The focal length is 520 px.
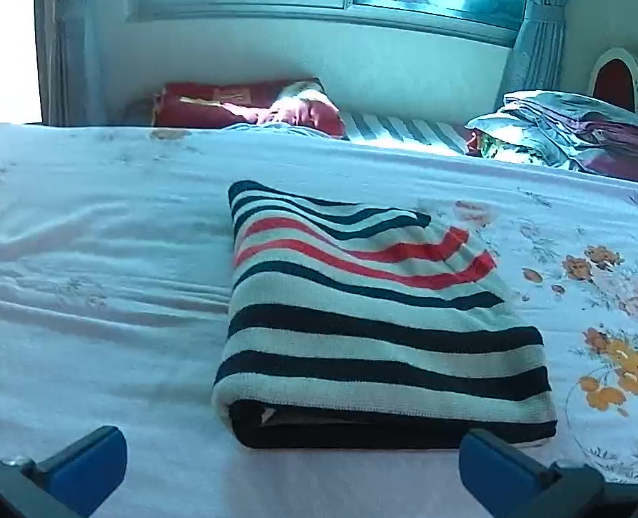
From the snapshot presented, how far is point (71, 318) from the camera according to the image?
35.9cm

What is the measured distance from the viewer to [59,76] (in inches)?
70.68

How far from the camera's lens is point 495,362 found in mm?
322

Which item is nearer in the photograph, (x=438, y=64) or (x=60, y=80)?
(x=60, y=80)

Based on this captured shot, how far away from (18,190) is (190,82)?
1.582 m

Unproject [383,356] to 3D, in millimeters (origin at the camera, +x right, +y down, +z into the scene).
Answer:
(39, 58, 302)

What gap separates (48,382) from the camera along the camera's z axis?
0.299 metres

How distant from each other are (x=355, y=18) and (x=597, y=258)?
1.744m

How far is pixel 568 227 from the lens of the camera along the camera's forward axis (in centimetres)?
61.7

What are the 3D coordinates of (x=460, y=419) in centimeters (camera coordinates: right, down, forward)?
(8.5, 9.4, 28.5)

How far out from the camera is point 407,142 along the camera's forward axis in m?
1.813

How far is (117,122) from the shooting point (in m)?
1.968

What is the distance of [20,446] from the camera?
0.251 metres

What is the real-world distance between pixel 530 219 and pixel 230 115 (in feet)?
4.040

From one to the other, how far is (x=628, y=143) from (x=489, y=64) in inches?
39.21

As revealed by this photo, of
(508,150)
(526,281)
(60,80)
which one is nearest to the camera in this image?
(526,281)

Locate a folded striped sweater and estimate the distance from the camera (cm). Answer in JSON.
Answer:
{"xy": [376, 327], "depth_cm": 32.2}

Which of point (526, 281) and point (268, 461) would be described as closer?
point (268, 461)
